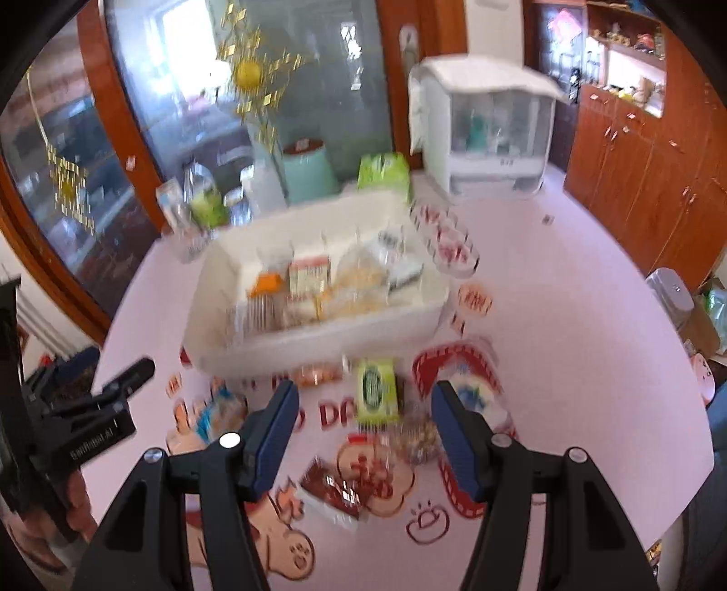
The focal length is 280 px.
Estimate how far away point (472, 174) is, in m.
0.436
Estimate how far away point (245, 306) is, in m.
0.347
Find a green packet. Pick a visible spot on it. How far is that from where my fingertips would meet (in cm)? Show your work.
Where the fingertips would meet: at (366, 389), depth ≈ 12.9 cm
Green packet: at (376, 392), depth ≈ 26.9 cm
Forward = object depth − fingertip depth = 26.9 − 12.9 = 14.0 cm
Right of the fingertips ≈ 1.1 cm
Down from the fingertips ≈ 4.3 cm
Straight-line distance = √(forward² + right² + down²) = √(14.0² + 1.1² + 4.3²) = 14.7 cm
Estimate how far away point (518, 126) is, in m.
0.374
